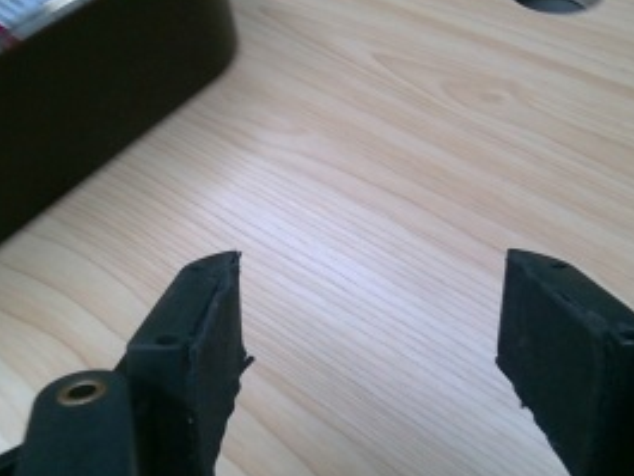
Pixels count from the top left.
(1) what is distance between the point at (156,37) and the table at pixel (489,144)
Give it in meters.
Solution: 0.143
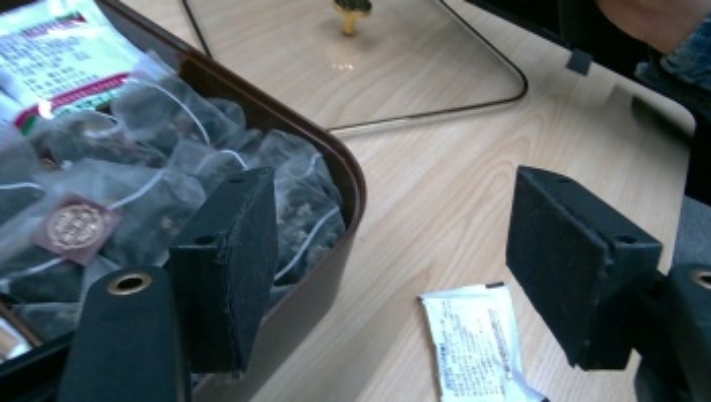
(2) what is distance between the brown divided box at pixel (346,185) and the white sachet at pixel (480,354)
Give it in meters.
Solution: 0.103
